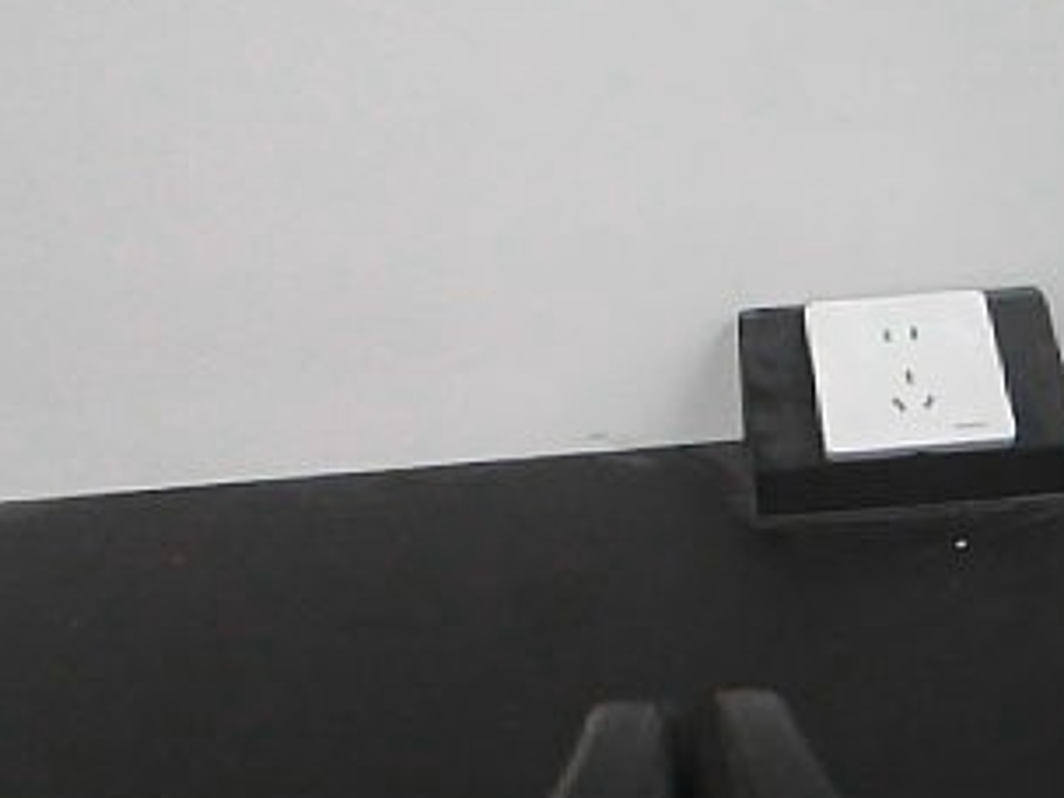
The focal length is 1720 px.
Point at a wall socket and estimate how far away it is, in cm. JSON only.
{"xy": [911, 379], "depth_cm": 78.0}
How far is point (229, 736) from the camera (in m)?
0.626
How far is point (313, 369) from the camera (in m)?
0.825
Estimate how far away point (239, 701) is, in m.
0.649
